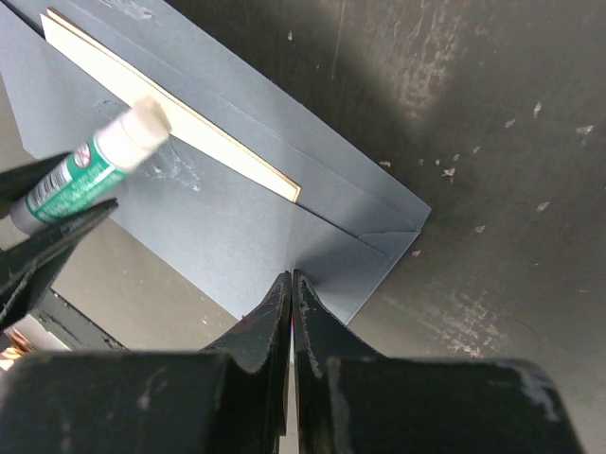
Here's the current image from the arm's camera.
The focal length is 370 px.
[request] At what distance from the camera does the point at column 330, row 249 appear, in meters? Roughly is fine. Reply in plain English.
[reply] In this image, the depth of the point at column 330, row 249 is roughly 0.13 m.
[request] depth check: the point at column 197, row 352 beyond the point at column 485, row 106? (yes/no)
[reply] no
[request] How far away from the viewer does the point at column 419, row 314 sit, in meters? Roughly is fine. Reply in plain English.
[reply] Looking through the camera, the point at column 419, row 314 is about 0.13 m away.
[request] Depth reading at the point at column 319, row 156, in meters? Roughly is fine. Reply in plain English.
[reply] The distance between the camera and the point at column 319, row 156 comes out to 0.11 m.
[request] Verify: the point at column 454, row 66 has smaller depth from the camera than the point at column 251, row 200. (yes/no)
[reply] yes
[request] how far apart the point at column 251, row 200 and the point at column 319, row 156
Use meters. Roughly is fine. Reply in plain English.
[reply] A straight line from the point at column 251, row 200 to the point at column 319, row 156 would be 0.04 m long.
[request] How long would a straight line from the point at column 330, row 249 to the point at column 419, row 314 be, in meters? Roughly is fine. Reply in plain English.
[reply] Taking depth into account, the point at column 330, row 249 and the point at column 419, row 314 are 0.04 m apart.
